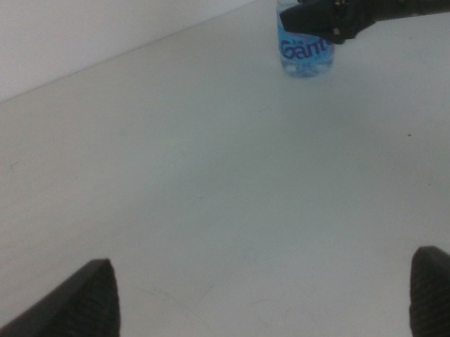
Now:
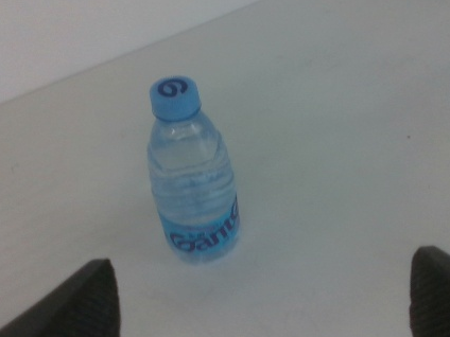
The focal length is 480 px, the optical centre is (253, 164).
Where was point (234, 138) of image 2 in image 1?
[234, 136]
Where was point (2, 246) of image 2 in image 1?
[2, 243]
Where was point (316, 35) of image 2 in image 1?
hidden
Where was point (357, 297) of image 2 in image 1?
[357, 295]
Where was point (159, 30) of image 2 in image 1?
[159, 28]
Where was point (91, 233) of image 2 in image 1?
[91, 231]
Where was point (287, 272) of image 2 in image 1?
[287, 270]
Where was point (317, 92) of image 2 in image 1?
[317, 91]
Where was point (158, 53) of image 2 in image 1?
[158, 51]
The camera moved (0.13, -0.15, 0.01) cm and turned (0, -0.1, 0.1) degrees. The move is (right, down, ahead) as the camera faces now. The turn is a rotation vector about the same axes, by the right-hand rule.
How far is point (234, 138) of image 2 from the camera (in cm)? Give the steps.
In image 1: (234, 136)
Lens distortion: small
Corrected for the turn = (234, 136) rotated by (0, 0.1, -0.1) degrees = (235, 136)
Parallax in y = 136 - 138 = -2 px, too small to triangulate
Depth: about 53.2 cm
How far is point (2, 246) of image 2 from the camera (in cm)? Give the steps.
In image 1: (2, 243)
Lens distortion: small
Corrected for the turn = (2, 243) rotated by (0, 0.1, -0.1) degrees = (3, 243)
Parallax in y = 243 - 246 = -3 px, too small to triangulate
Depth: about 44.4 cm
